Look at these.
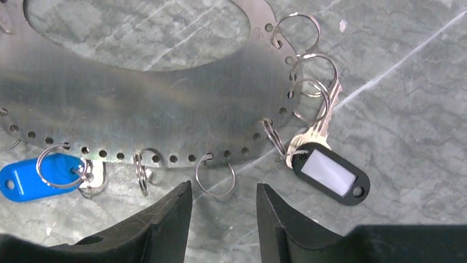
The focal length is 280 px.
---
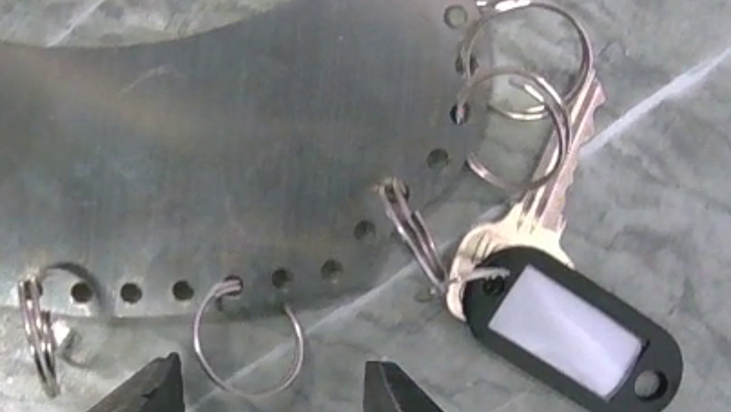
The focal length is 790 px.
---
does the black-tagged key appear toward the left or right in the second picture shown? right
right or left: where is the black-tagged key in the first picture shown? right
